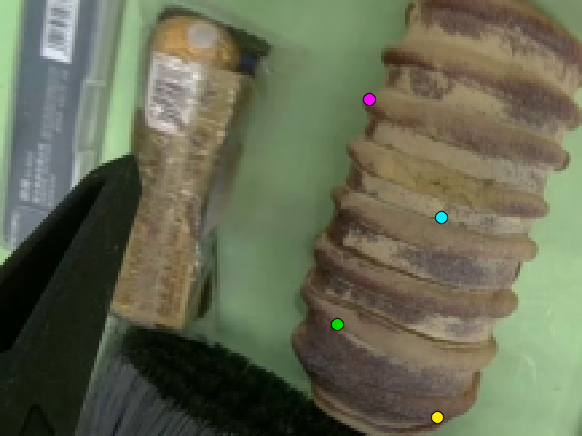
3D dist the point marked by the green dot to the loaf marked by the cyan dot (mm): 50
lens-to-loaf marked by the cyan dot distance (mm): 178
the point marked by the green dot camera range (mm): 195
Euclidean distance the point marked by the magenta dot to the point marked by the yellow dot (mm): 106
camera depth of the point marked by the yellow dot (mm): 194
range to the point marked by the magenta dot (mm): 188
